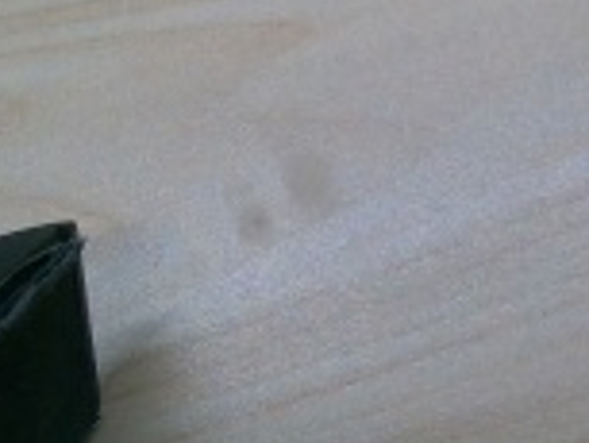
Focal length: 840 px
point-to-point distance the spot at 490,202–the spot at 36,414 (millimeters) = 58
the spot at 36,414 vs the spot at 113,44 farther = spot at 113,44
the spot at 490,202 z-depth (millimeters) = 105
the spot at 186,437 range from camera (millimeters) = 99
